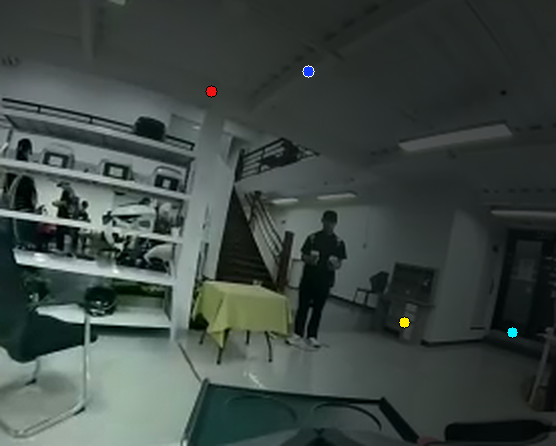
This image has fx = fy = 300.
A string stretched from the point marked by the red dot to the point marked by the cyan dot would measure 6.58 meters.
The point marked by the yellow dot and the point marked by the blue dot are 4.09 meters apart.
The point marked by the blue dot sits 2.75 meters from the camera.
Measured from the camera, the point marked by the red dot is 3.70 meters away.
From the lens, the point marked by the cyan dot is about 4.63 meters away.
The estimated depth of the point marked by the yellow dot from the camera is 4.68 meters.
